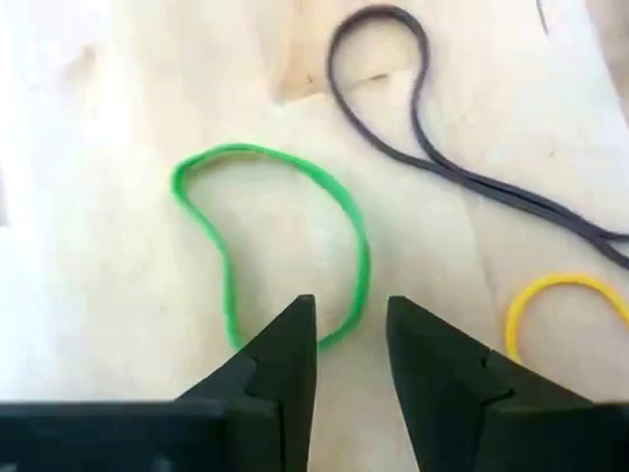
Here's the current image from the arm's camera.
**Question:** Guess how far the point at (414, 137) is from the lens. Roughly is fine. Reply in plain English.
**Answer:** The scene depth at the point at (414, 137) is 117 millimeters.

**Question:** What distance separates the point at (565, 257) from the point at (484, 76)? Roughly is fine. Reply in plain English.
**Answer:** The 3D distance between the point at (565, 257) and the point at (484, 76) comes to 53 millimeters.

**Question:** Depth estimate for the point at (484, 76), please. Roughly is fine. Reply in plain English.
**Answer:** The distance from the camera to the point at (484, 76) is 117 millimeters.

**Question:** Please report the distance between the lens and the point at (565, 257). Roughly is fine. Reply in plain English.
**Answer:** The estimated depth of the point at (565, 257) from the camera is 110 millimeters.

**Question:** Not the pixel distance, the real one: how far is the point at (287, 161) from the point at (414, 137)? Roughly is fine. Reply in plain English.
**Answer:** The distance from the point at (287, 161) to the point at (414, 137) is 36 millimeters.

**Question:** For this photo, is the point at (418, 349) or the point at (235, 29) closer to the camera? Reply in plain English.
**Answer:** Of the point at (418, 349) and the point at (235, 29), the one in front from the camera's view is the point at (418, 349).

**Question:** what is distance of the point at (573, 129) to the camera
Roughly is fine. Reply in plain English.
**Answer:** The photo places the point at (573, 129) at a depth of 113 millimeters.

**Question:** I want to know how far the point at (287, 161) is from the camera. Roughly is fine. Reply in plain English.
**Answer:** Relative to the camera, the point at (287, 161) sits at a depth of 120 millimeters.

